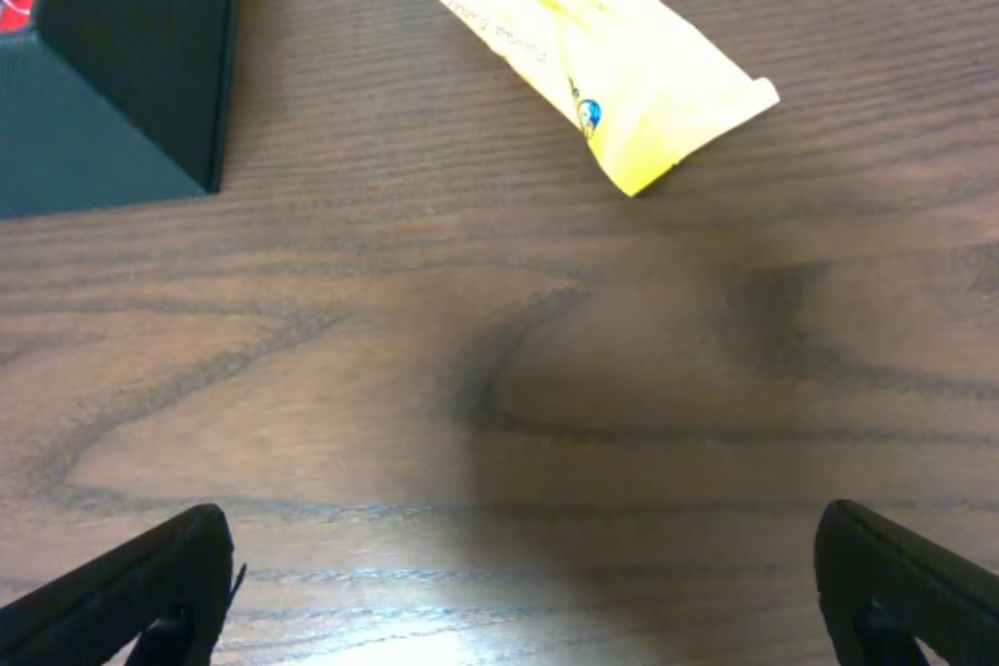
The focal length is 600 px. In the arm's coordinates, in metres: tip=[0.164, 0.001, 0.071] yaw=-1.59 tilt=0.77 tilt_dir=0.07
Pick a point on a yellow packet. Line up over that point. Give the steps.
Yellow packet: pixel (641, 82)
Going straight down, the gripper lands at: (539, 546)
Gap right in the image ≈ 0.034 m
Gap up in the image ≈ 0.137 m
Image right, in the arm's axes = (cos(yaw), sin(yaw)) = (cos(-1.59), sin(-1.59)) = (-0.019, -1.000)
Image up, in the arm's axes = (-sin(yaw), cos(yaw)) = (1.000, -0.019)
Move = gap right * image right + gap up * image up = 0.034 * (-0.019, -1.000) + 0.137 * (1.000, -0.019) = (0.136, -0.037) m
Target = tip + move = (0.164, 0.001) + (0.136, -0.037) = (0.300, -0.036) m
Distance to move = sqrt(0.136^2 + (-0.037)^2) = 0.141 m
Lined up before moving (within 0.02 m)? 0.141 >= 0.02, so no
